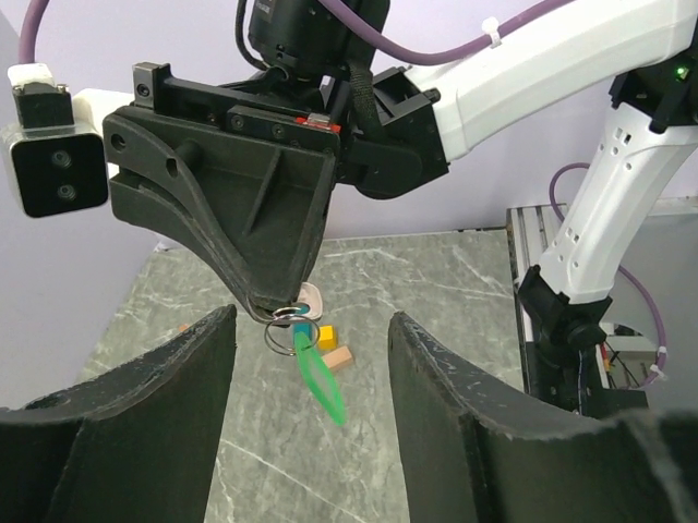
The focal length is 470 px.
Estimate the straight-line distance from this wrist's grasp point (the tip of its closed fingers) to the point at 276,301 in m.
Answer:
0.012

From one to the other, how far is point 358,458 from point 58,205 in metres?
0.468

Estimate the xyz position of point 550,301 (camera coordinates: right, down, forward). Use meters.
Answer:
(0.213, 0.042, 0.507)

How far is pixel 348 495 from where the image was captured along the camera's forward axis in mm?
550

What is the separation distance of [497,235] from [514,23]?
1.667ft

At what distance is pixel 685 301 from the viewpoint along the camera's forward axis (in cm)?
62.8

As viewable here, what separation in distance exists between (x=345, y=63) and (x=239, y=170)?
107 mm

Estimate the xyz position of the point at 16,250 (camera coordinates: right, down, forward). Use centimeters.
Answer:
(-49.9, -1.7, 68.1)

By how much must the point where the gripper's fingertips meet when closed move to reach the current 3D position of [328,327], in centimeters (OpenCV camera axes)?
(-1.8, 8.0, 55.1)

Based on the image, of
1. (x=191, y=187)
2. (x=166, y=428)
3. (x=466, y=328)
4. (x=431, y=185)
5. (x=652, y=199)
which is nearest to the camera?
(x=166, y=428)

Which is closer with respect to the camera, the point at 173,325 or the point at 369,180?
the point at 369,180

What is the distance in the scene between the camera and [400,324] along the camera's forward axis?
129mm

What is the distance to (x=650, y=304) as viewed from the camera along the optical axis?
2.068 feet

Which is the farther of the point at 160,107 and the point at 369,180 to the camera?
the point at 369,180

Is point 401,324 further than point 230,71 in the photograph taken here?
No

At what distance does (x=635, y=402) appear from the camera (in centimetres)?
55.0

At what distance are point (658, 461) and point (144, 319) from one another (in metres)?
0.896

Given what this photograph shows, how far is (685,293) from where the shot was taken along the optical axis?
0.636m

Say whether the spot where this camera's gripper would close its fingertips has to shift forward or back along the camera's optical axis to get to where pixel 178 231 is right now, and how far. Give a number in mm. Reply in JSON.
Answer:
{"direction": "forward", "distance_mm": 52}

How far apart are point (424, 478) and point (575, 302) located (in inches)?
17.64

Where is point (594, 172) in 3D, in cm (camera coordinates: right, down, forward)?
(22.0, -8.0, 42.9)

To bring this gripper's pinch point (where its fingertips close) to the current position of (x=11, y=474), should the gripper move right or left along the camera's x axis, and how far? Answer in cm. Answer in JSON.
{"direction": "left", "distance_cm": 2.4}

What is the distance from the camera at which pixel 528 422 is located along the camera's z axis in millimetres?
68

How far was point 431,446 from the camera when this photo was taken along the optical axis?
0.086 meters

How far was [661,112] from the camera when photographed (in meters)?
0.355

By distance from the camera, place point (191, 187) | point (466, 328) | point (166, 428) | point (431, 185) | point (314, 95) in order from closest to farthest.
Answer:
point (166, 428)
point (191, 187)
point (314, 95)
point (466, 328)
point (431, 185)

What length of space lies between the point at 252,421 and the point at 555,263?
438 mm
